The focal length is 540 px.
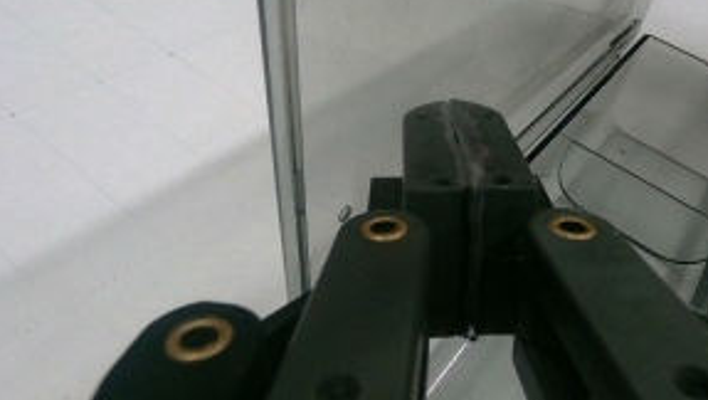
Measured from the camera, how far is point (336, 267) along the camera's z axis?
0.070 metres

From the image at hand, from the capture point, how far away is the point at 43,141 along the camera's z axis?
187 millimetres

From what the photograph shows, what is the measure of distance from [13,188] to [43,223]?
0.057 feet

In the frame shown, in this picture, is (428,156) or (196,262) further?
(196,262)

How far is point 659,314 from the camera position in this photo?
0.183ft

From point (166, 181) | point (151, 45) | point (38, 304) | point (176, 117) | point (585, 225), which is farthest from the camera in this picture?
point (151, 45)

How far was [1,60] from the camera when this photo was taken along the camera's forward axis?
0.696ft

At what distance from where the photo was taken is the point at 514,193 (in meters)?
0.081

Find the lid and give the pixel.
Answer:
(450,8)

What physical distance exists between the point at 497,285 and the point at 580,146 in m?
0.115

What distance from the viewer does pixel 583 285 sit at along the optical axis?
62mm

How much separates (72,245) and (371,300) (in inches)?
4.96

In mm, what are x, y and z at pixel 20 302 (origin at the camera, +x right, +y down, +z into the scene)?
(-84, 26, 147)

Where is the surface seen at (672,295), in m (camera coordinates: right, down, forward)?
(0.037, 0.011, 0.059)

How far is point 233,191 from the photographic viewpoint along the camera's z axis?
18.0 cm

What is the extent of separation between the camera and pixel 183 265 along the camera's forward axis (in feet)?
0.523

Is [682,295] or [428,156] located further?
[682,295]

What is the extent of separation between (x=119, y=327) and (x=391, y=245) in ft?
0.327
